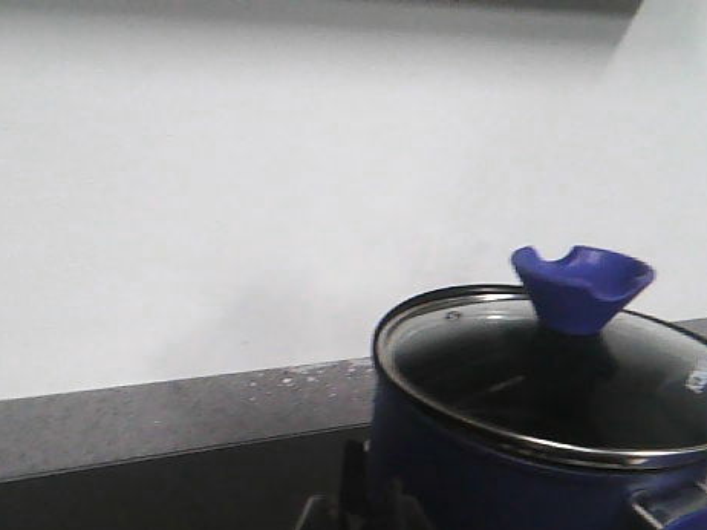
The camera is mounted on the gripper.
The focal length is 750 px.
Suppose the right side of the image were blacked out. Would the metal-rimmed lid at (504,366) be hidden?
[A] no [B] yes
B
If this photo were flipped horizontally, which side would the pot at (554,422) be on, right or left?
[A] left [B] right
A
